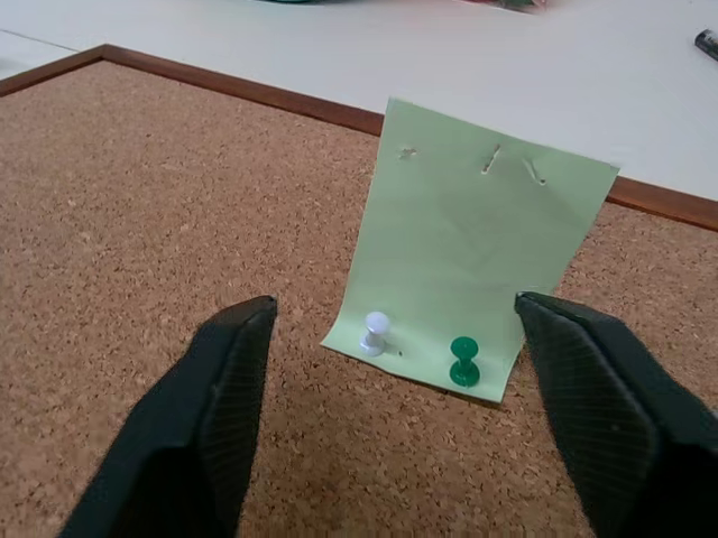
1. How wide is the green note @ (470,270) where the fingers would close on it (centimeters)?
5.2 cm
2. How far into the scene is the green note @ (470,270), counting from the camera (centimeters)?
11.4 cm
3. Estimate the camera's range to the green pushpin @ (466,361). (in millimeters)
113 mm
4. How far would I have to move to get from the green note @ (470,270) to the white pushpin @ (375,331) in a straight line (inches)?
1.2 in
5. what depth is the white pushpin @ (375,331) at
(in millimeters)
117 mm
